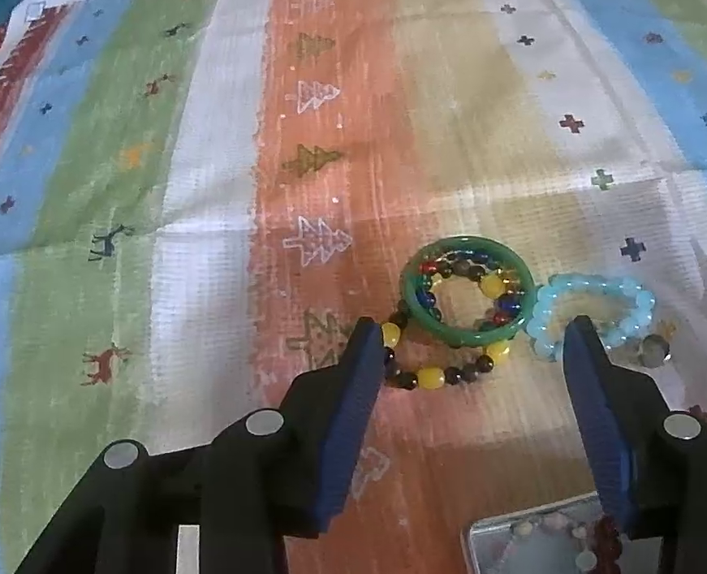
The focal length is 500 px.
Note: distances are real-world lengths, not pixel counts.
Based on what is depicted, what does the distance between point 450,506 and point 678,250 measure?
0.212 meters

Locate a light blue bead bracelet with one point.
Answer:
(592,314)

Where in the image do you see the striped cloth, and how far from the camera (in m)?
(463, 97), 0.353 m

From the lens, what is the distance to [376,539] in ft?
0.709

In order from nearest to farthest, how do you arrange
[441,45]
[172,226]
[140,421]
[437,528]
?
[437,528]
[140,421]
[172,226]
[441,45]

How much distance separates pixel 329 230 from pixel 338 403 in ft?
0.734

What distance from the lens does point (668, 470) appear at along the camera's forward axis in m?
0.064

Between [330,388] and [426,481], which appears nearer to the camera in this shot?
[330,388]

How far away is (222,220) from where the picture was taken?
0.314 m

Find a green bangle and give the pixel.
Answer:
[467, 287]

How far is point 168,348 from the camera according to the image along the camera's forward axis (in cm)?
27.4

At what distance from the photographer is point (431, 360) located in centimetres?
26.2

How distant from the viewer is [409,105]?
13.89 inches

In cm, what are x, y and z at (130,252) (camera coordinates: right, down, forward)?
(-14.8, -1.7, 30.6)

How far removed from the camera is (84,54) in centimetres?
43.6

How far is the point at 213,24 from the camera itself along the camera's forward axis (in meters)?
0.425

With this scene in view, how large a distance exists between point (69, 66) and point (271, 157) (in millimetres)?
297

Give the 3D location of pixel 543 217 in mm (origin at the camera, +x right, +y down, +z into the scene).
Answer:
(119, -43, 295)

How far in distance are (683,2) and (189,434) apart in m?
0.654

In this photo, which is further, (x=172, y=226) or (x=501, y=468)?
(x=172, y=226)
